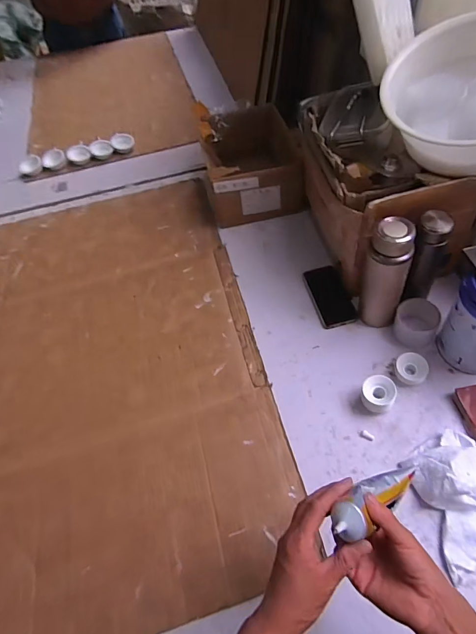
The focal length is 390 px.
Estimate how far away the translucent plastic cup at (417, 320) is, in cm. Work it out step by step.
Opposite edges: (416, 297), (416, 349)
Real span across the line of sight: about 10.3 cm
Apparent span = 349 - 297 = 52 px
Depth = focal length * real span / apparent span = 390 * 10.3 / 52 = 77.3 cm
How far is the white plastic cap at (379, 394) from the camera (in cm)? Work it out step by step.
Opposite edges: (378, 374), (378, 414)
Real span across the line of sight: about 7.2 cm
Apparent span = 414 - 374 = 40 px
Depth = focal length * real span / apparent span = 390 * 7.2 / 40 = 70.2 cm
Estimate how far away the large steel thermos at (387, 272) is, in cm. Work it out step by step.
Opposite edges: (399, 216), (371, 327)
Real span across the line of sight: about 21.8 cm
Apparent span = sqrt((399 - 371)^2 + (327 - 216)^2) = 114 px
Depth = focal length * real span / apparent span = 390 * 21.8 / 114 = 74.6 cm
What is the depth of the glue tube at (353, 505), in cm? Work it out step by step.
Opposite edges: (399, 468), (337, 543)
Real span across the line of sight: about 10.1 cm
Apparent span = sqrt((399 - 337)^2 + (543 - 468)^2) = 97 px
Depth = focal length * real span / apparent span = 390 * 10.1 / 97 = 40.6 cm
